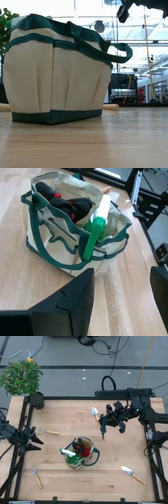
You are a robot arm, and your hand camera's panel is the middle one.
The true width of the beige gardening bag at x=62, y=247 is 19.3 centimeters.
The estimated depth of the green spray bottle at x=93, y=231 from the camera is 21.3 centimeters.
